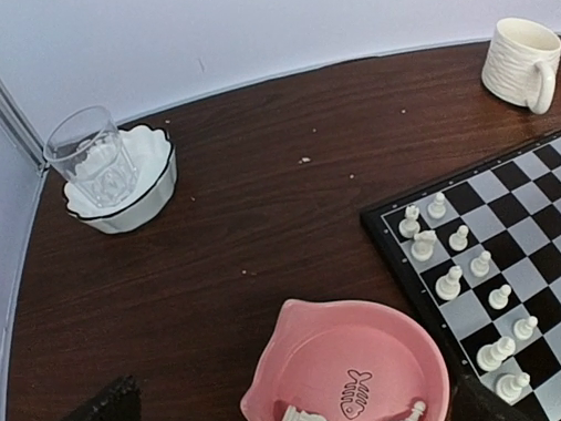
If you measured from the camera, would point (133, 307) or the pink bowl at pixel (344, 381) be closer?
the pink bowl at pixel (344, 381)

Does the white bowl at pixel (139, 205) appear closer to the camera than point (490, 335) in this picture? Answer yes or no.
no

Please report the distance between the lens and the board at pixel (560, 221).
roughly 27.6cm

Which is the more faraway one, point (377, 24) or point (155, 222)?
point (377, 24)

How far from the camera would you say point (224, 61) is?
roughly 50.5cm

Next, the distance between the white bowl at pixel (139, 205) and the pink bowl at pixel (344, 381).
roughly 24.8cm

